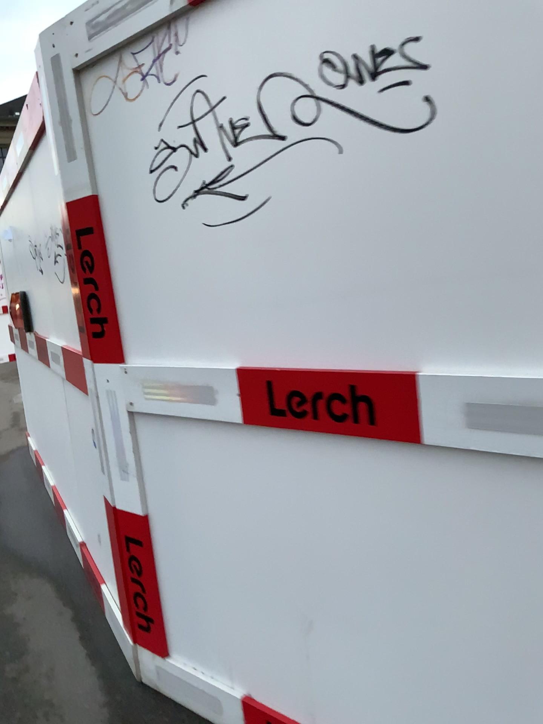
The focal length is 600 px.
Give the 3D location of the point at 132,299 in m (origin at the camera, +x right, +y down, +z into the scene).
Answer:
(-0.40, -0.16, 1.77)

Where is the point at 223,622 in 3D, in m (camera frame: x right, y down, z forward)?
(-0.14, 0.79, 1.77)

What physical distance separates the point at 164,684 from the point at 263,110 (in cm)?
182

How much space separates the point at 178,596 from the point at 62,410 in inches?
50.3

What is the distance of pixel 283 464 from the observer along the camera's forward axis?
4.91 feet

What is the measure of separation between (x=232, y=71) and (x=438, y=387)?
85cm

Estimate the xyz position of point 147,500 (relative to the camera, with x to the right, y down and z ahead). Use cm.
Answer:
(-39, 47, 191)

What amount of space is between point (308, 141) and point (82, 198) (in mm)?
896

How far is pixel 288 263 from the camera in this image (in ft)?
4.48

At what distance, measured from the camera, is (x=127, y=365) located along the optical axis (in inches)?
71.5

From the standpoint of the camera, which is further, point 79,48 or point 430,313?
point 79,48

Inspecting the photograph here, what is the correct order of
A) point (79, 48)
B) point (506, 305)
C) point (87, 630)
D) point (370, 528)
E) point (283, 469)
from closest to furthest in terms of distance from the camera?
point (506, 305) → point (370, 528) → point (283, 469) → point (79, 48) → point (87, 630)

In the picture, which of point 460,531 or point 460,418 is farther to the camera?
point 460,531

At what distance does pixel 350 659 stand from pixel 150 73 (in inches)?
61.3

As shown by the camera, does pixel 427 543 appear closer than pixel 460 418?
No

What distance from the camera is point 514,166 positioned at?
3.31 ft

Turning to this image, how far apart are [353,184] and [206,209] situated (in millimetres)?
433

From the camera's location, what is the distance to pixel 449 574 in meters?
1.25

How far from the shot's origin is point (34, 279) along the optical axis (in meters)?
3.67

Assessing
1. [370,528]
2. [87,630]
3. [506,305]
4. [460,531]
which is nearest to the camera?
[506,305]

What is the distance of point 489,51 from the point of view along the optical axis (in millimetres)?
1003

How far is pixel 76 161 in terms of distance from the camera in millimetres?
1819

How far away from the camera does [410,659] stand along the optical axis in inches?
53.2
